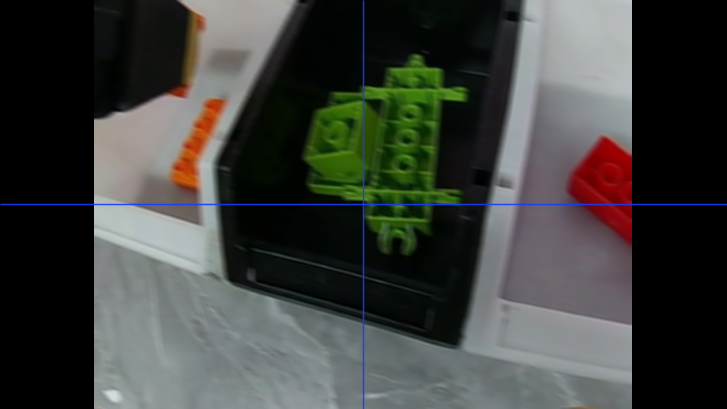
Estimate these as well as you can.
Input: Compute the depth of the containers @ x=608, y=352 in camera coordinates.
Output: 19.1cm
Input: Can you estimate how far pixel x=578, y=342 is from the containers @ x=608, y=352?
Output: 1.5cm
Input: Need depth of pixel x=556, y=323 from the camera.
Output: 19.7cm
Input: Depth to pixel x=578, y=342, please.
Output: 19.5cm
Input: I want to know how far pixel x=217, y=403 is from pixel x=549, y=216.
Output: 20.4cm
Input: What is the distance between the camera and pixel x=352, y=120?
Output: 27.9cm
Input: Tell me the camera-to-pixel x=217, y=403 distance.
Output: 25.7cm
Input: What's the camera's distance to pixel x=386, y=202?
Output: 26.2cm
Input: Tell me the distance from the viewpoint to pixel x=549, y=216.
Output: 26.1cm
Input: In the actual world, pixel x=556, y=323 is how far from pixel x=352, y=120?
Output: 15.2cm
